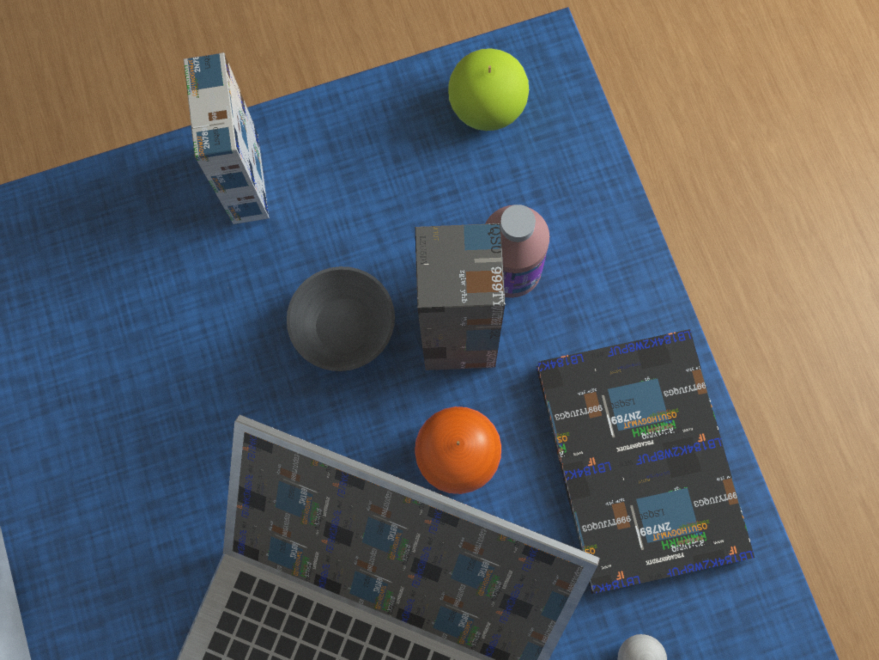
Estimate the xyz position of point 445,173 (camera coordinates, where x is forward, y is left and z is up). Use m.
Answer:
(1.101, -0.007, 0.159)

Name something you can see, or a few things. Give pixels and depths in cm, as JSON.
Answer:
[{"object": "book", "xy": [643, 461], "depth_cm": 100.3}, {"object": "box", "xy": [225, 137], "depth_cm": 93.2}]

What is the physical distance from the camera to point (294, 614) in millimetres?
982

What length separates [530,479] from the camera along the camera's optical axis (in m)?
1.021

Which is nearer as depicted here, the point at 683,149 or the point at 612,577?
the point at 612,577

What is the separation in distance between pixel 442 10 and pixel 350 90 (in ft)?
2.578

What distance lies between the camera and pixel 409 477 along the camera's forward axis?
102.3 cm

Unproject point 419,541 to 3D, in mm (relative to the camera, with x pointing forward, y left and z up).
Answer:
(889, 16, -173)

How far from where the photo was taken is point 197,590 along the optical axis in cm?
100.0

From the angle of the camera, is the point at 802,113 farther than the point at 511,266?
Yes

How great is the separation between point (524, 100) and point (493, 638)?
51.1 centimetres

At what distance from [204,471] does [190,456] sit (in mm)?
20

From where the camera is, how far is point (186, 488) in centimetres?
102.4

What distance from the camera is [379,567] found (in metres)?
0.930

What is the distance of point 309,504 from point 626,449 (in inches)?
11.84

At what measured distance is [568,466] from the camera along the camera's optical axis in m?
1.003

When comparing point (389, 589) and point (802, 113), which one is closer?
point (389, 589)

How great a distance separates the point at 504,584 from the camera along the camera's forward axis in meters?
0.888
